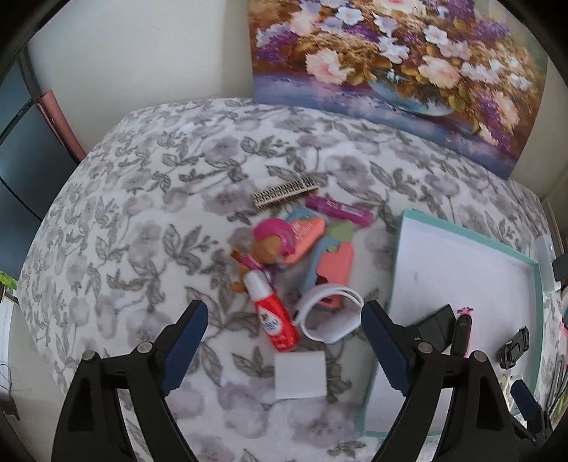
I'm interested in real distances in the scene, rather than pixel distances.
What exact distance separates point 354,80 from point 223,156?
274mm

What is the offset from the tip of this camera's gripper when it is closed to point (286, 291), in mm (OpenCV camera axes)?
(4, 13, 86)

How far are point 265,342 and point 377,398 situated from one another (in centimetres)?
12.6

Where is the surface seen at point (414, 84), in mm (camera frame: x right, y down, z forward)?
(232, -280, 252)

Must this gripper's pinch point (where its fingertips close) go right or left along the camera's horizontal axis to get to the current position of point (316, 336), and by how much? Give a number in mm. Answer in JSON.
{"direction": "right", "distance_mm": 29}

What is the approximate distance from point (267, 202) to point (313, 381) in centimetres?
19.6

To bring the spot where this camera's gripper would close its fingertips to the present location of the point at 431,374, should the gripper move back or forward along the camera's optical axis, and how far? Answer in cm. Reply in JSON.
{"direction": "back", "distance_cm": 7.8}

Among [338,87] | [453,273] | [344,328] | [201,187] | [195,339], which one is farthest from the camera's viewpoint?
[338,87]

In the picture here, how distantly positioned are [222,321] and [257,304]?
5.5cm

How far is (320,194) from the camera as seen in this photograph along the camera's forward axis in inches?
10.63

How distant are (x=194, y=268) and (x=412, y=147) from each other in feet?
1.29

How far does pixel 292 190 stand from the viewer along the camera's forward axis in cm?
25.8

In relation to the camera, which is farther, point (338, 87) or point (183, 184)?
point (338, 87)

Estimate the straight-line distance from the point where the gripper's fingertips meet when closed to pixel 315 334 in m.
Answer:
0.07

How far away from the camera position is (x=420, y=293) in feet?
0.65

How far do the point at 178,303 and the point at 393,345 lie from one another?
8.53 inches

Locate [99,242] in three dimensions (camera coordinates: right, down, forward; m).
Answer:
(-0.302, -0.004, 0.265)

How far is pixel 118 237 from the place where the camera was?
0.867ft

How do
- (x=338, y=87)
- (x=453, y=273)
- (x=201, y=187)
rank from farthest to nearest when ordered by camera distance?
(x=338, y=87)
(x=201, y=187)
(x=453, y=273)

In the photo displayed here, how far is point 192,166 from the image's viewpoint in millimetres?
317

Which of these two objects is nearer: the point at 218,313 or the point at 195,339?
the point at 195,339

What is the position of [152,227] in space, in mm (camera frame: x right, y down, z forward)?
(-184, -23, 266)

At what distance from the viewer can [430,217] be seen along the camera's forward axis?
0.687 ft

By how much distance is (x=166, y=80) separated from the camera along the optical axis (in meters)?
0.44

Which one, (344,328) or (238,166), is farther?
(238,166)

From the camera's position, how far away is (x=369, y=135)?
0.33 metres

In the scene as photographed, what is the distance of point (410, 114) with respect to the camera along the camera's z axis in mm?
302
